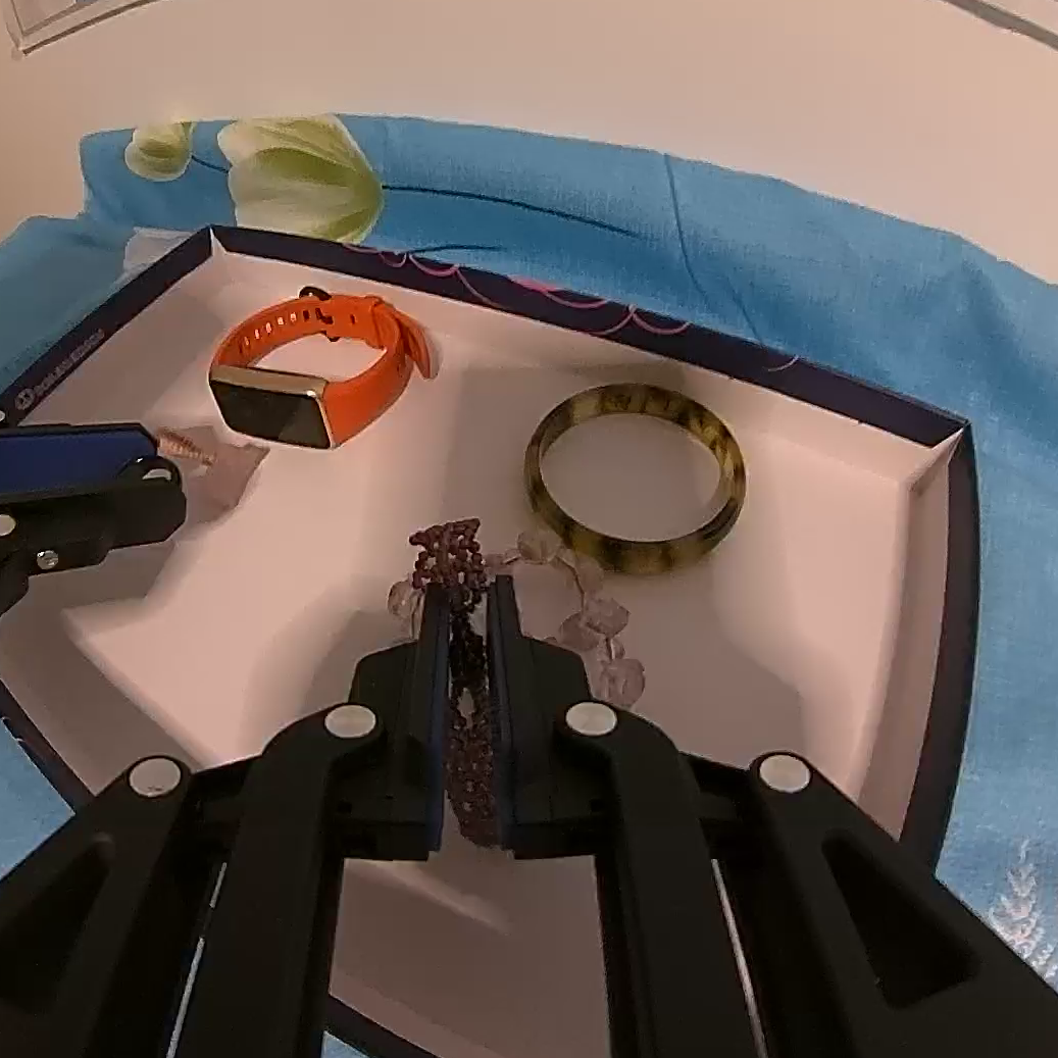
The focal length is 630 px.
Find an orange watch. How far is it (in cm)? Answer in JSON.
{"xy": [273, 406], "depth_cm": 18.1}
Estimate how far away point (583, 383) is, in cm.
19.3
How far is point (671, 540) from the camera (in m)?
0.146
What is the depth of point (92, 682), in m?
0.143
